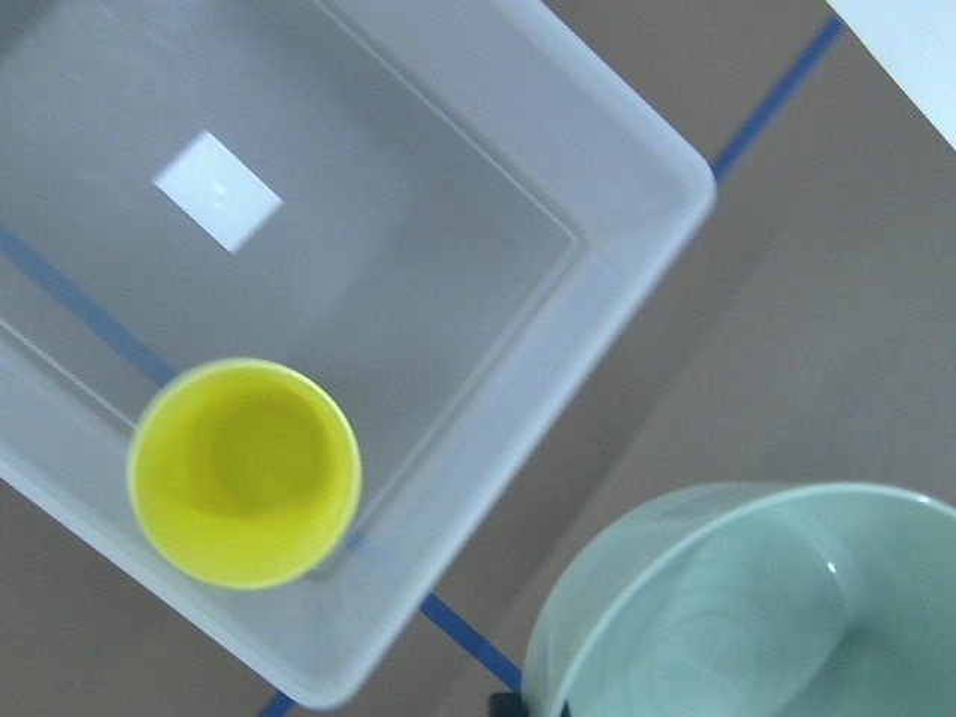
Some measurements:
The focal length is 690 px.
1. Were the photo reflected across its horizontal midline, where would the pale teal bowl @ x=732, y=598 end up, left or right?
right
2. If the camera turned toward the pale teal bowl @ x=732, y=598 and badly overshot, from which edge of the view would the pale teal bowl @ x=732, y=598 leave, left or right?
left
